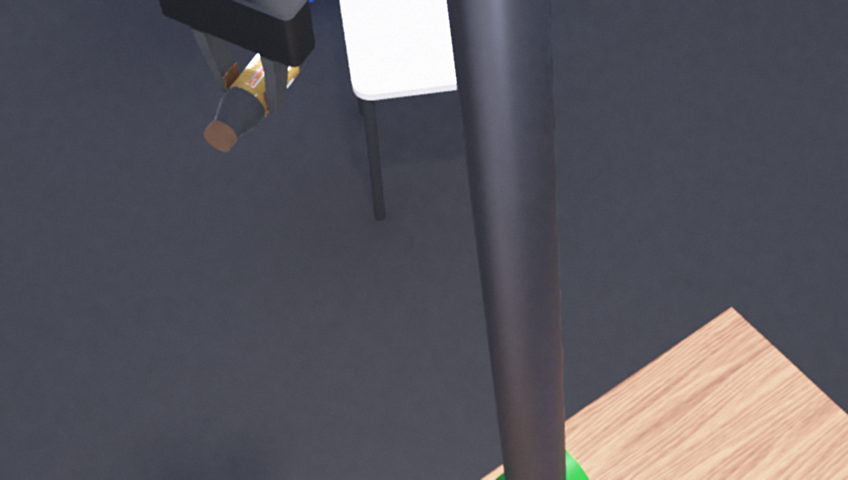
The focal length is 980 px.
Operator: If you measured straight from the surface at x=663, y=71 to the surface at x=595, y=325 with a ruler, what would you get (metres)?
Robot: The real-world distance between the surface at x=663, y=71 and the surface at x=595, y=325 is approximately 0.89 m.
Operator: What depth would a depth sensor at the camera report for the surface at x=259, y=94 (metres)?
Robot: The surface at x=259, y=94 is at a depth of 0.96 m.
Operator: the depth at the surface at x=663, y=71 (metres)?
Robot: The z-distance from the camera to the surface at x=663, y=71 is 2.80 m.
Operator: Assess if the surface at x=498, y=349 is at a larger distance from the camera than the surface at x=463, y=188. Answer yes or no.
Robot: no
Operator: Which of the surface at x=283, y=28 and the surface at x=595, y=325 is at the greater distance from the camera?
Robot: Seen from the camera, of the surface at x=283, y=28 and the surface at x=595, y=325 the further one is the surface at x=595, y=325.
